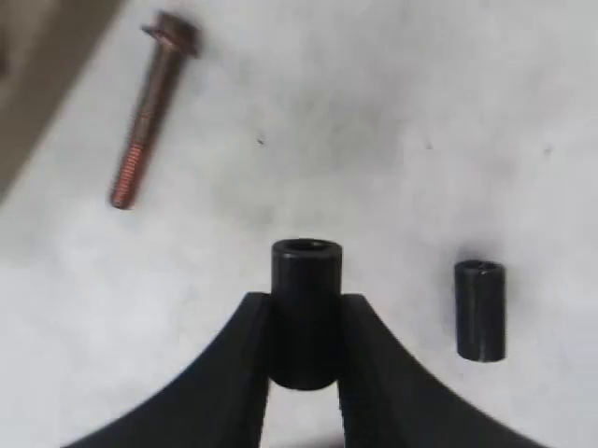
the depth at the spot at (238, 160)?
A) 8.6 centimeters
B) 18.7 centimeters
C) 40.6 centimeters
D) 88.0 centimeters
B

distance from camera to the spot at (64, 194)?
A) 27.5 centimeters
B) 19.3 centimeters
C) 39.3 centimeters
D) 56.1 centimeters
B

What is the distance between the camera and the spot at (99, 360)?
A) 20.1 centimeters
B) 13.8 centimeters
A

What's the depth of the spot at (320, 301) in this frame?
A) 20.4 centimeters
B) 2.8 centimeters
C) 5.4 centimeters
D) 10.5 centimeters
D

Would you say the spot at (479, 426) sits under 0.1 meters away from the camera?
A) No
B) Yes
B

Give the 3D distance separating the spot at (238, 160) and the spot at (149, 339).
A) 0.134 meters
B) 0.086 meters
B

